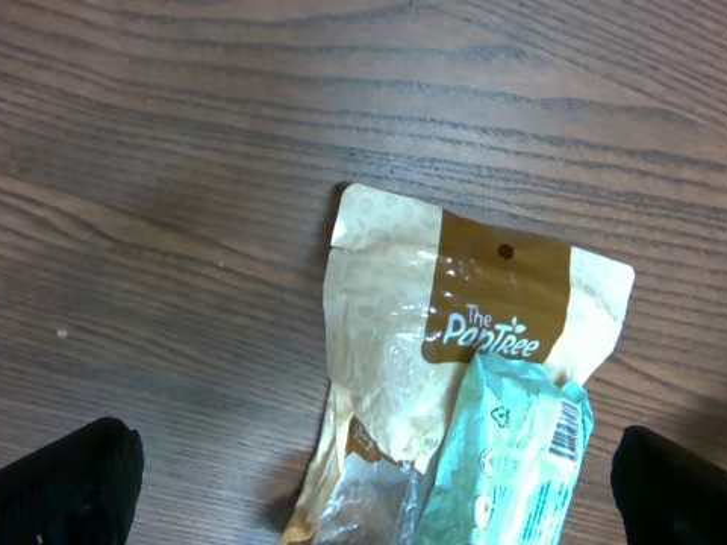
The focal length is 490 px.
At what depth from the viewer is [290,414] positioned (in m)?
0.239

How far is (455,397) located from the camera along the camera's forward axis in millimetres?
202

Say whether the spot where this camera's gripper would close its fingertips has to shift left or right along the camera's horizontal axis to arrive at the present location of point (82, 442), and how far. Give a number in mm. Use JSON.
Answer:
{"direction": "left", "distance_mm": 48}

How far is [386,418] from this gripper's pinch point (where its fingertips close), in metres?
0.110

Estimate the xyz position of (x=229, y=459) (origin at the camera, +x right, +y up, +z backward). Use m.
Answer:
(-0.065, -0.091, -0.241)

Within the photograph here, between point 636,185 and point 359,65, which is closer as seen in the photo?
point 359,65

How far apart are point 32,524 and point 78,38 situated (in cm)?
19.1

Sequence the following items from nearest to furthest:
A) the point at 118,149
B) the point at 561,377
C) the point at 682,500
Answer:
the point at 682,500 < the point at 118,149 < the point at 561,377

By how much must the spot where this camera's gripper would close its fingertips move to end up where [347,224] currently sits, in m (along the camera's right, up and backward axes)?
(-0.007, 0.053, -0.105)

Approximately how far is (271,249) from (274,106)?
0.200 feet

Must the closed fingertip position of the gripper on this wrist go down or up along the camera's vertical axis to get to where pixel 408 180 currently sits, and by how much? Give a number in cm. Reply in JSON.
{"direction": "up", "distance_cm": 7.5}

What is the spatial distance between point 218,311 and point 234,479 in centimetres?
8.7

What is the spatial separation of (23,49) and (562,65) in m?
0.225

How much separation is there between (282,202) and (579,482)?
0.719 feet

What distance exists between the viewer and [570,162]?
22.9 cm

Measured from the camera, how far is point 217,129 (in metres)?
0.208

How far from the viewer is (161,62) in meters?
0.201

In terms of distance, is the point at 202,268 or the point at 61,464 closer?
the point at 61,464

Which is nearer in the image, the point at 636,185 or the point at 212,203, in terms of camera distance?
the point at 212,203

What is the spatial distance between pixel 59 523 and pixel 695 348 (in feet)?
0.949

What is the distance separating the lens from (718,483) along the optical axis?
0.069 meters

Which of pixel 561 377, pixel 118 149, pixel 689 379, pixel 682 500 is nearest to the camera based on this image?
pixel 682 500

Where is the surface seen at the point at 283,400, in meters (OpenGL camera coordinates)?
(-0.038, -0.062, -0.237)

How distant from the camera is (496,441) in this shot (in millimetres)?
192

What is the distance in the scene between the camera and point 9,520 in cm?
6.6

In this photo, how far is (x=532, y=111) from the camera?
0.727 ft

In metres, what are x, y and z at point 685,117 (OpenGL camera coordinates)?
(0.154, 0.074, -0.230)
